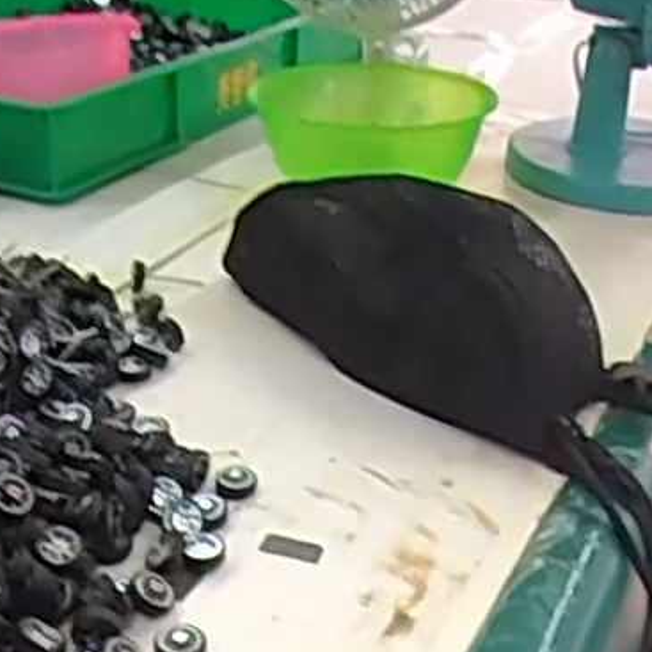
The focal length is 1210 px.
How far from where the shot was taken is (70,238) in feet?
2.83

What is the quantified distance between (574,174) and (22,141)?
0.43m

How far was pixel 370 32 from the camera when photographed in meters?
1.02

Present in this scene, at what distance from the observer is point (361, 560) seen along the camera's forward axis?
536mm

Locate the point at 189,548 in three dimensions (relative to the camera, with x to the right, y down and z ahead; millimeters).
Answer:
(-59, 96, 521)

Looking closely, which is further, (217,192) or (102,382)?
(217,192)

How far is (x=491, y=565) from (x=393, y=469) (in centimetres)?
8.5

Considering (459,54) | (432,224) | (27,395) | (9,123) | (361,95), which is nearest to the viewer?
(27,395)

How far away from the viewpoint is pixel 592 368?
0.67 metres

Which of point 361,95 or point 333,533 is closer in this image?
point 333,533

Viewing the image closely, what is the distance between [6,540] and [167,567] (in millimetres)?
79

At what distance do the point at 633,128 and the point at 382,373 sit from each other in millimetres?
508

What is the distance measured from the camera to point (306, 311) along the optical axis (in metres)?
0.70

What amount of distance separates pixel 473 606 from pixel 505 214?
11.04 inches

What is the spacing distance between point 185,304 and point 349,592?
29.0 centimetres

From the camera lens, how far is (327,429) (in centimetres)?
63.3

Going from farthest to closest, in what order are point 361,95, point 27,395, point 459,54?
point 459,54
point 361,95
point 27,395

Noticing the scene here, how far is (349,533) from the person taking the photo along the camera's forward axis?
551 millimetres

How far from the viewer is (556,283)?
67.9cm

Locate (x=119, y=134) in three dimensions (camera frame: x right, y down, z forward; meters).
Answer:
(-0.160, -0.149, 0.941)

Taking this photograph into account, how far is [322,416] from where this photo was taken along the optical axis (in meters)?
0.65

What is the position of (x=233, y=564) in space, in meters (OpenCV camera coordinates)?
(-0.040, 0.104, 0.529)
